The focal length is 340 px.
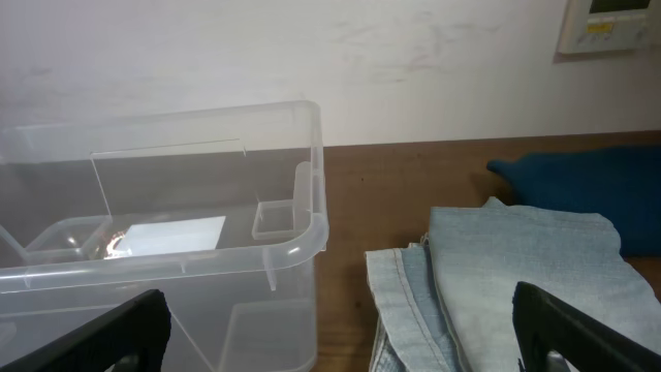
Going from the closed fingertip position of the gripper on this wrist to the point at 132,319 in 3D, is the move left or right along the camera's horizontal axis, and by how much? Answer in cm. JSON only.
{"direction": "left", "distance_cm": 4.6}

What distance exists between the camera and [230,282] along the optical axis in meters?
0.183

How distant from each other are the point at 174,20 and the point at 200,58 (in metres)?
0.069

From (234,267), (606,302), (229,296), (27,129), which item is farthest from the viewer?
(27,129)

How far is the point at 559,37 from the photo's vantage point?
0.519 m

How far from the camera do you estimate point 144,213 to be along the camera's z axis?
46.6 cm

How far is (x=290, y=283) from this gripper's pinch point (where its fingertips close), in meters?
0.095

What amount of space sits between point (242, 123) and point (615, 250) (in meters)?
0.390

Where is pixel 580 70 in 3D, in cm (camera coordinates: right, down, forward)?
(41.5, -18.6, 54.3)

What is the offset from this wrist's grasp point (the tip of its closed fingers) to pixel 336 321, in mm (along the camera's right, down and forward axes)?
(8, 85, 199)

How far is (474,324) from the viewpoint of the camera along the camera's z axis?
0.751 feet

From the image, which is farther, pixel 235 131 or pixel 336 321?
pixel 235 131

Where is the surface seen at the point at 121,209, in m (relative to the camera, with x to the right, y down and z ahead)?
(-0.287, 0.034, 0.464)

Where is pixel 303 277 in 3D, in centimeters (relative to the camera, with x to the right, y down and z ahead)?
(-1.3, 5.1, 18.4)

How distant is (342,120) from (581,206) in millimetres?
389

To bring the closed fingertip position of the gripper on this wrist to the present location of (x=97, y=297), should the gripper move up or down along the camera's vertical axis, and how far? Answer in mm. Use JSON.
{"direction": "down", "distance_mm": 26}

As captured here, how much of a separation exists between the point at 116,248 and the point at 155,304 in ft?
1.252

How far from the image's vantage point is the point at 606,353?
6.2 centimetres

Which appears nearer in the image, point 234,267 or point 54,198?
point 234,267

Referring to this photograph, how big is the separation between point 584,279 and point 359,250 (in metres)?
0.201

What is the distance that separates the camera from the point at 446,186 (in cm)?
47.8

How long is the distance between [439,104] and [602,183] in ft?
0.915

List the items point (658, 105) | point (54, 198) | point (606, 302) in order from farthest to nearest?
1. point (658, 105)
2. point (54, 198)
3. point (606, 302)

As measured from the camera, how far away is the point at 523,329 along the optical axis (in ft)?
0.291

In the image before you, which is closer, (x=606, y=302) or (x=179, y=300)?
(x=179, y=300)

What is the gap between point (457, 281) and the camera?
258 millimetres

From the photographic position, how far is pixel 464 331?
227mm
